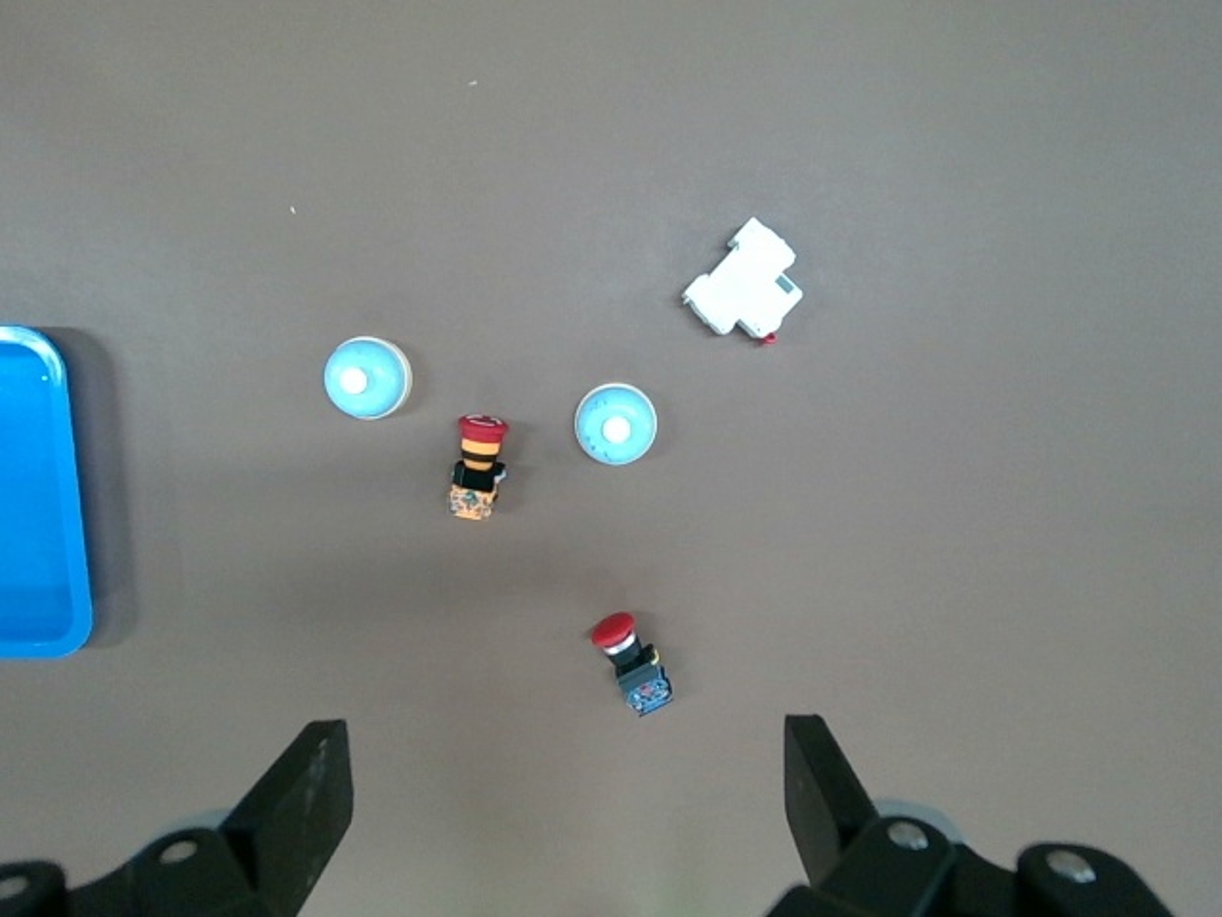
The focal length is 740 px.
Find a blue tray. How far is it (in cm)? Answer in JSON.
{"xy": [44, 574], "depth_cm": 60.7}
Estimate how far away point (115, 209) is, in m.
0.56
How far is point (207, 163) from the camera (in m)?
0.56
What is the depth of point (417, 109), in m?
0.55
